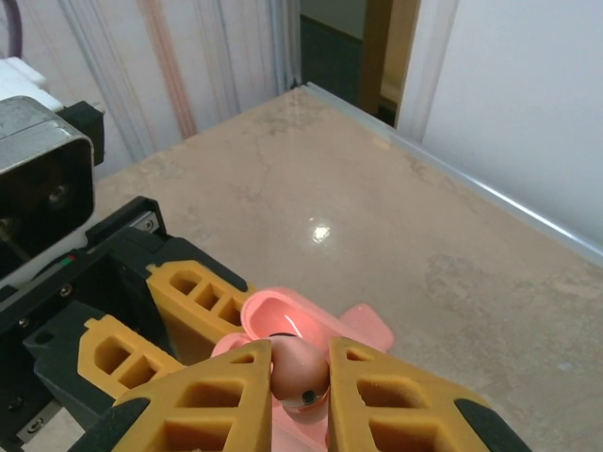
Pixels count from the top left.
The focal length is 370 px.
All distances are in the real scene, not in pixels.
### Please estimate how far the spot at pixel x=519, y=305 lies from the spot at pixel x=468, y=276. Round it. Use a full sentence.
The direct distance between the spot at pixel x=519, y=305 and the spot at pixel x=468, y=276 works out to 0.06 m.

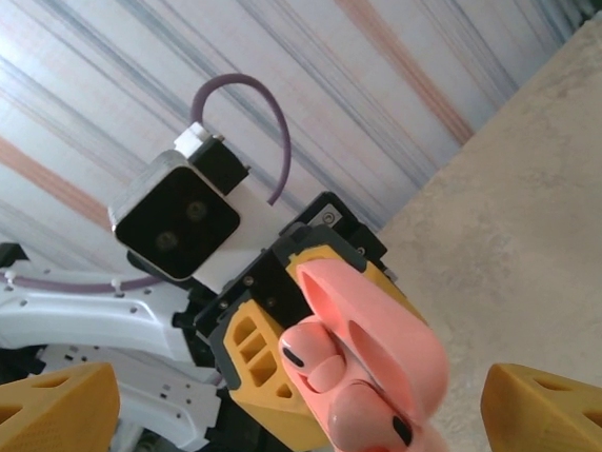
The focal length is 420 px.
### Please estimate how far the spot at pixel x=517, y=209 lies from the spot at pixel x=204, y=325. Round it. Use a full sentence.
The direct distance between the spot at pixel x=517, y=209 and the spot at pixel x=204, y=325 works out to 0.47 m.

